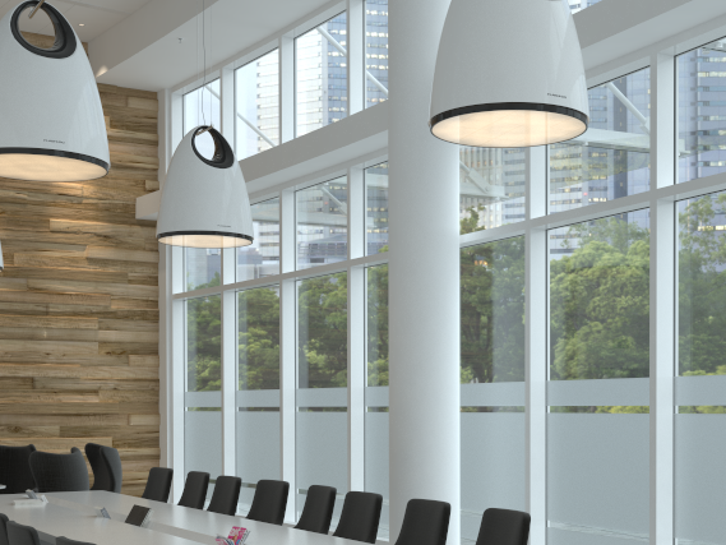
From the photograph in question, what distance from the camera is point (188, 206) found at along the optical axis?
1020cm

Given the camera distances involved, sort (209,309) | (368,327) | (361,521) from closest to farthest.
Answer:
(361,521)
(368,327)
(209,309)

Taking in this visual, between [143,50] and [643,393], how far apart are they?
901cm

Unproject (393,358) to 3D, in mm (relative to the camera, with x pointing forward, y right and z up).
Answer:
(10303, 279, -777)

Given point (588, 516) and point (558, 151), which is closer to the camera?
point (588, 516)

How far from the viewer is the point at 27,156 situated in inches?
280

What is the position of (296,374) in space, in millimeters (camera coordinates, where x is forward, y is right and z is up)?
(13865, -811, -1249)

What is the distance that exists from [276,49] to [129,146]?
10.6ft

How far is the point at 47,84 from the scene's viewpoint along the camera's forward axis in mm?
7152

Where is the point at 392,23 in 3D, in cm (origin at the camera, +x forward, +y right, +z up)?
(1068, 28, 223)

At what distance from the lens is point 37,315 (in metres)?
15.9

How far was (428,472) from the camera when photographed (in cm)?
1001

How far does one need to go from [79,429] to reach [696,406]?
10.2 m

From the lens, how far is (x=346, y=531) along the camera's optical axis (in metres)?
7.87

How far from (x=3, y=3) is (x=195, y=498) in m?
7.86

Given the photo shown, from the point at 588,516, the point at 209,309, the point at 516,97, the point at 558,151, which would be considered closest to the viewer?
the point at 516,97

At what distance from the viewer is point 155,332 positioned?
1666cm

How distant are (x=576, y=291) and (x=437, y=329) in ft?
4.45

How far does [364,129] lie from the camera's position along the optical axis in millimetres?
11766

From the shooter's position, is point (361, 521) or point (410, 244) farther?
point (410, 244)

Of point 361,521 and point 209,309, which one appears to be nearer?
point 361,521

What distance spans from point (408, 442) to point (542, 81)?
4876mm

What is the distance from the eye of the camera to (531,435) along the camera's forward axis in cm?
968
